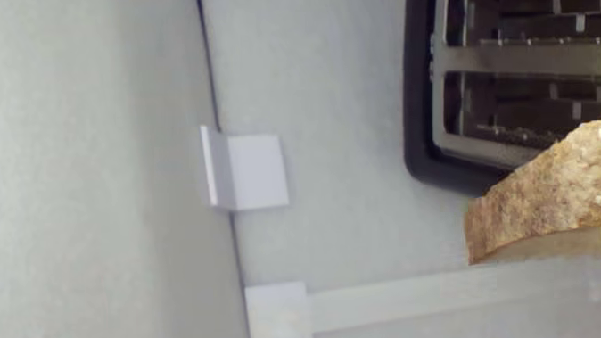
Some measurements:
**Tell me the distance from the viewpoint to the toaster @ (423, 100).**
The toaster @ (423, 100) sits about 0.646 meters away.

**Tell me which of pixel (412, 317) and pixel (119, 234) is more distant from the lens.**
Pixel (412, 317), I'd say.

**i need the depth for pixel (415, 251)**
About 0.722 meters from the camera.

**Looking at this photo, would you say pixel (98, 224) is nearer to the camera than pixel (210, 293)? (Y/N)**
Y

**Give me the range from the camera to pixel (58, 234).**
0.429 meters or so.

